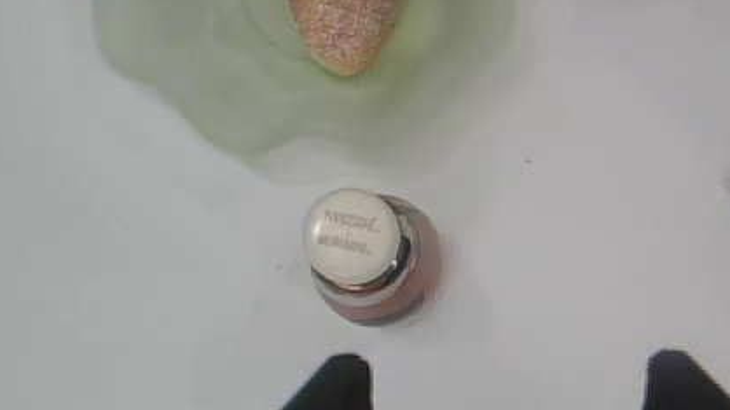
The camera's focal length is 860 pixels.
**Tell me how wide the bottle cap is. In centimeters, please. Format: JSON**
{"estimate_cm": 3.2}

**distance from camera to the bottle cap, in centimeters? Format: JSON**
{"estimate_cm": 28.6}

